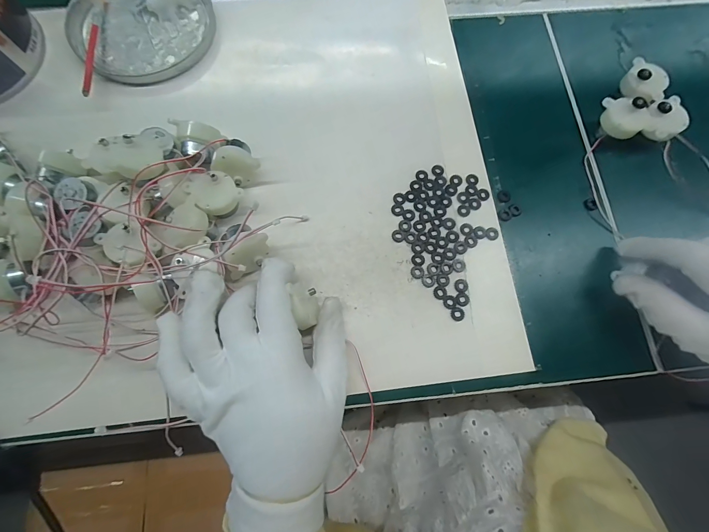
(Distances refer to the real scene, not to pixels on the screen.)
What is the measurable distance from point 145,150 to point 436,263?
0.230 meters

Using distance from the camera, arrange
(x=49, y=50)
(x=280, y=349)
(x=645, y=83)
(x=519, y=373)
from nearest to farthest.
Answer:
1. (x=280, y=349)
2. (x=519, y=373)
3. (x=645, y=83)
4. (x=49, y=50)

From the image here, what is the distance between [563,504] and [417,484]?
0.435 feet

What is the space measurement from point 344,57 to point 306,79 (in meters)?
0.044

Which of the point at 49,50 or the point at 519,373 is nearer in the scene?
the point at 519,373

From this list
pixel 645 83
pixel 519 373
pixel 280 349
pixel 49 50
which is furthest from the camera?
pixel 49 50

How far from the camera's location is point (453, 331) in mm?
244

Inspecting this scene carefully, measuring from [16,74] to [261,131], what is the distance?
8.60 inches

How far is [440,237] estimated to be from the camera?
26.3cm

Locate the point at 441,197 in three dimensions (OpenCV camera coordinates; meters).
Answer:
(0.074, -0.058, 0.272)

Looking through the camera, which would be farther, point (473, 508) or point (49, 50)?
point (49, 50)

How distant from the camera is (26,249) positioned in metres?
0.218

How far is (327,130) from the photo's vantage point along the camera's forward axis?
0.942 ft

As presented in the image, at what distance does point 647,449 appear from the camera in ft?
2.114

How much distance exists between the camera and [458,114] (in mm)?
295

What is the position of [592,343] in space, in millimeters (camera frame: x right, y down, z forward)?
(185, 60, 249)

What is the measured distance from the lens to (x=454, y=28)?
32.0cm

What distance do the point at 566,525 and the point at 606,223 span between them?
0.224 metres

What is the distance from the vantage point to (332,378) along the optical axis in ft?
0.688

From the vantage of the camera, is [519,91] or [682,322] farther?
[519,91]

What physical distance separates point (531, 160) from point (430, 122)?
96mm

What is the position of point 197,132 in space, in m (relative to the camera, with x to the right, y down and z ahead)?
(-0.121, -0.103, 0.249)

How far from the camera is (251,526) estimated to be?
19.1cm
